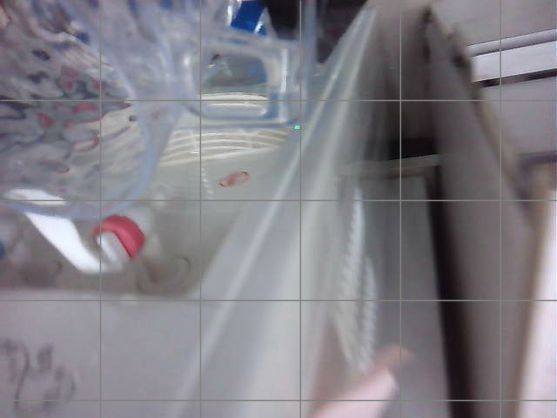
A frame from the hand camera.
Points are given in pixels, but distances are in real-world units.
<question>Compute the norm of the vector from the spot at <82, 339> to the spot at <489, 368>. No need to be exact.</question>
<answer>0.29 meters.</answer>
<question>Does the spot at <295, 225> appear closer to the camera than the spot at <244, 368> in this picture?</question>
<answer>No.</answer>
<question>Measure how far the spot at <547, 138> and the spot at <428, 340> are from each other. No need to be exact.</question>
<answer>0.28 meters.</answer>
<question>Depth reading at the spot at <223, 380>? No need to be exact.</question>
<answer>0.12 meters.</answer>
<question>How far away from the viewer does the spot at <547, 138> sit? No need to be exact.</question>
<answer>0.21 meters.</answer>
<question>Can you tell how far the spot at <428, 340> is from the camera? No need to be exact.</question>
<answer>0.42 meters.</answer>
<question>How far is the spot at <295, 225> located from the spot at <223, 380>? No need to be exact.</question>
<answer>0.08 meters.</answer>
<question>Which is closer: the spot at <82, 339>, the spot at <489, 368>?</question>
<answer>The spot at <82, 339>.</answer>
